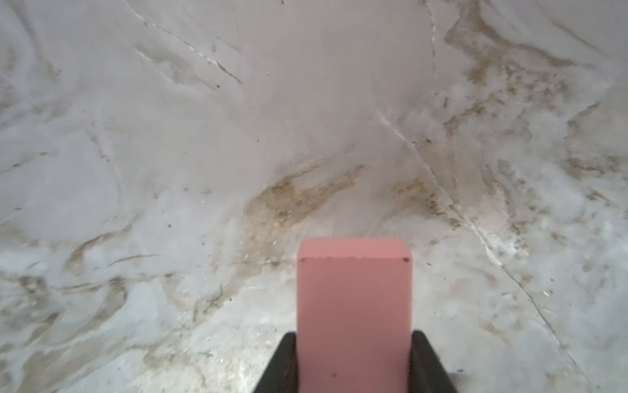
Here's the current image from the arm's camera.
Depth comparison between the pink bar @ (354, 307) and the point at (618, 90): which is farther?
The point at (618, 90).
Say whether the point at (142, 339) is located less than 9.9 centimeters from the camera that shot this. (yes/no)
No.
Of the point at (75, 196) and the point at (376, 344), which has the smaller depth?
The point at (376, 344), by the look of it.
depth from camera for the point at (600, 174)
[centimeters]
About 13.9 centimeters from the camera.
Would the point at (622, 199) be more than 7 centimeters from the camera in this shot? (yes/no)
Yes.
